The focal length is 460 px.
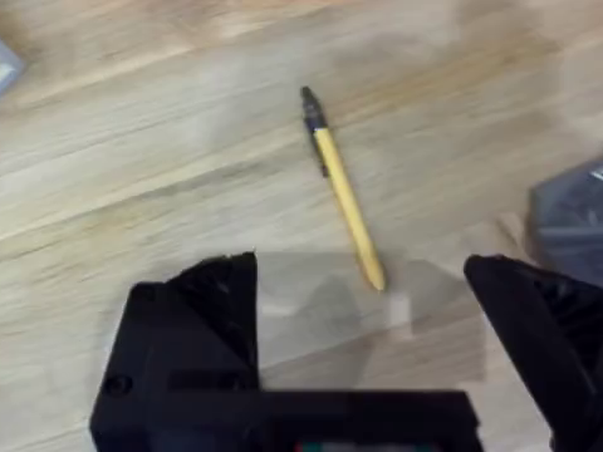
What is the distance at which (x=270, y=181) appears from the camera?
316mm

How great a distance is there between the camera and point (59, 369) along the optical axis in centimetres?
29.0

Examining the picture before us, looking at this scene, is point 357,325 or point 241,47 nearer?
point 357,325

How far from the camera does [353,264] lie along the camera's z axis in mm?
308

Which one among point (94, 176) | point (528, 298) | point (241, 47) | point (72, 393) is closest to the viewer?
point (528, 298)

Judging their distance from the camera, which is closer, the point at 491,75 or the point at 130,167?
the point at 130,167

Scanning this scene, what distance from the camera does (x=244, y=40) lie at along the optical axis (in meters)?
0.333

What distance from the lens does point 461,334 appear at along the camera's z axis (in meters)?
0.303

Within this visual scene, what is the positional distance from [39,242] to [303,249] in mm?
183

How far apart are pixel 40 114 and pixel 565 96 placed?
37.1cm

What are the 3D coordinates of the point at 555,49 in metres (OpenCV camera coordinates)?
(0.177, -0.124, 0.340)

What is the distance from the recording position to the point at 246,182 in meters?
0.315

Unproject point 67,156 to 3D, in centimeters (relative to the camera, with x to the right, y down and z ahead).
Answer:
(-16.8, -5.0, 31.4)

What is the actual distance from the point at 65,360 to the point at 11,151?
15.5 centimetres

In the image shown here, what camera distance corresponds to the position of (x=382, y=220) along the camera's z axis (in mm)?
314

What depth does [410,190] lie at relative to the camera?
0.318 metres

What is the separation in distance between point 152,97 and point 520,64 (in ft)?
0.857

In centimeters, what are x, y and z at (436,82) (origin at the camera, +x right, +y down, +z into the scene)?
(9.4, -10.1, 33.3)

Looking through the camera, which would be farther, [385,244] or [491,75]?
[491,75]

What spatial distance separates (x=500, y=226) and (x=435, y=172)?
0.055 metres

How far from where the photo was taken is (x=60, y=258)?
0.990ft

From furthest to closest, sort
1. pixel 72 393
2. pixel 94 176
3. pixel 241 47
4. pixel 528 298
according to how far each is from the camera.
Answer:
pixel 241 47
pixel 94 176
pixel 72 393
pixel 528 298

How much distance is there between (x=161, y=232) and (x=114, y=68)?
129 mm
